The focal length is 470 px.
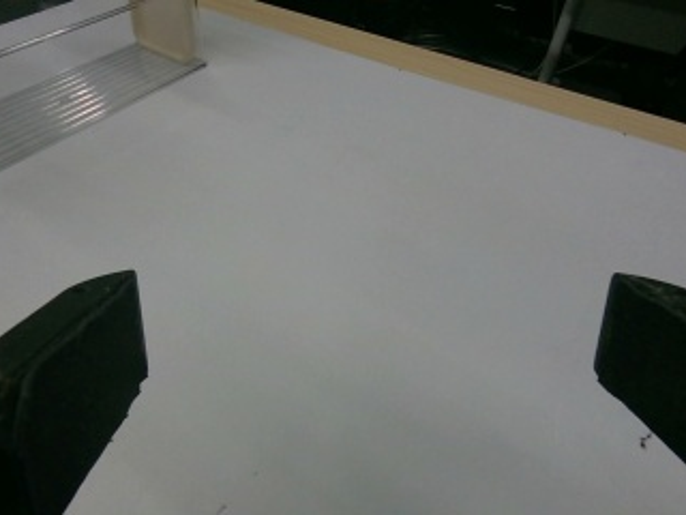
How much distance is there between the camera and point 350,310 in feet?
0.84

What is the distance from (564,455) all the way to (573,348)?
59mm

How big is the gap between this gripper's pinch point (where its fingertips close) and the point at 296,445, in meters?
0.12

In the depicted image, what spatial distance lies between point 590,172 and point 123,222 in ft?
1.07

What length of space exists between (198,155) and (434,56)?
29.7cm

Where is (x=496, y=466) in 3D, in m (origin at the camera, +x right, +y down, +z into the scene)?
(0.066, 0.090, 0.202)

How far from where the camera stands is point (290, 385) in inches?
8.83

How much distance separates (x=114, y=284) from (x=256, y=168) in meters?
0.27

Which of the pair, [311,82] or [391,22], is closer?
[311,82]

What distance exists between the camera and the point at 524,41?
1.84 meters

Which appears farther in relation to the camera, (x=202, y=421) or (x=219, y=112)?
(x=219, y=112)

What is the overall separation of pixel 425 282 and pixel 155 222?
0.571ft

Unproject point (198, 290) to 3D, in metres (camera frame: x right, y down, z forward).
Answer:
(-0.082, 0.019, 0.260)

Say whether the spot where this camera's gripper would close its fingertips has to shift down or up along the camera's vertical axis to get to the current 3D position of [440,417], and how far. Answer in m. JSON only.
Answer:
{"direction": "down", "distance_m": 0.067}

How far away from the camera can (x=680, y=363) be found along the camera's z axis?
77 mm

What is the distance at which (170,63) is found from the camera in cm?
43.9

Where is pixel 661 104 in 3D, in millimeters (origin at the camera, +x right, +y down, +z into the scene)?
(508, -245, 757)

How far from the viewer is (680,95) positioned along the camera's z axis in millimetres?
819

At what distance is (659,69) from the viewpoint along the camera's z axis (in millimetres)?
939

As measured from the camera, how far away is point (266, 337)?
0.792 feet

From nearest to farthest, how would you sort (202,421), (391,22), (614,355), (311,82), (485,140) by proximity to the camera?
(614,355) < (202,421) < (485,140) < (311,82) < (391,22)

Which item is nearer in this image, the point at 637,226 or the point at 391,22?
the point at 637,226

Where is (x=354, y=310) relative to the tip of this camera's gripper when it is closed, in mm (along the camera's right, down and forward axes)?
(1, 22, 143)

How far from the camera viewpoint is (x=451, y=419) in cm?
21.6

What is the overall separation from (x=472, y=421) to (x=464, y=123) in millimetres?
250

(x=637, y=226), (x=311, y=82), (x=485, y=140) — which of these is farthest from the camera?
(x=311, y=82)

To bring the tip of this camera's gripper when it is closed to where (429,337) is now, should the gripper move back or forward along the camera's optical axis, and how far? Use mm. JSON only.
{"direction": "forward", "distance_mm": 132}
